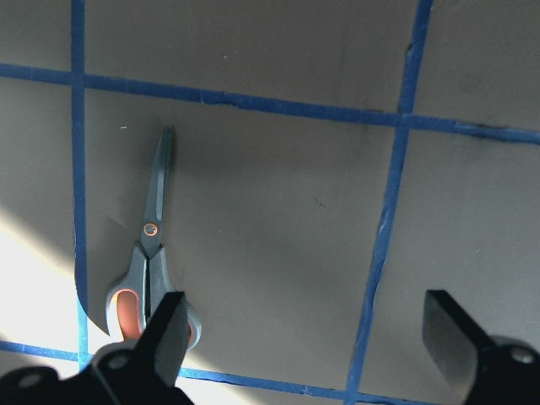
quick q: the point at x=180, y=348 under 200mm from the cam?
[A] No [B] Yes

[B]

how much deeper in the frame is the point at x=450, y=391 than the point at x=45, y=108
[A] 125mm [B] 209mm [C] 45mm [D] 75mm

[C]

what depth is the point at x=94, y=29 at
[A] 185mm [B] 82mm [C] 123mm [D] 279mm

[D]

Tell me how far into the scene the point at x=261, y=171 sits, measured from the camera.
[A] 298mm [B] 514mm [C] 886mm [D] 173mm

[A]

